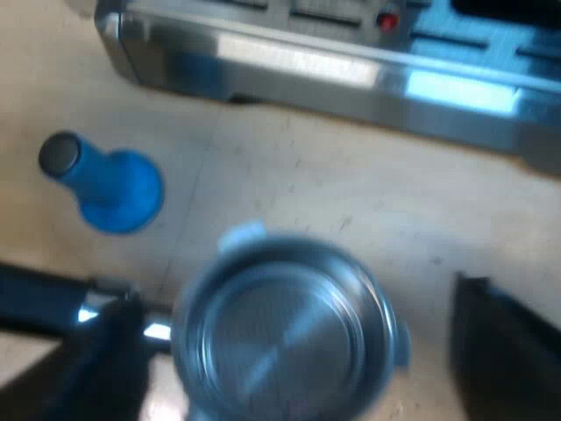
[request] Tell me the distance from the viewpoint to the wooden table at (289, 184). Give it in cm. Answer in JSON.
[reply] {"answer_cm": 30.9}
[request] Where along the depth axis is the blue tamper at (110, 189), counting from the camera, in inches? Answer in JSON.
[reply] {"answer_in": 11.4}
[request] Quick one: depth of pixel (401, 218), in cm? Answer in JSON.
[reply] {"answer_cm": 29.3}
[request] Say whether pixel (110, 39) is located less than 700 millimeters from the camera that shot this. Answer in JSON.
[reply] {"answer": true}
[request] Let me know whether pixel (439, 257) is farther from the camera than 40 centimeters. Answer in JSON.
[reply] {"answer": false}
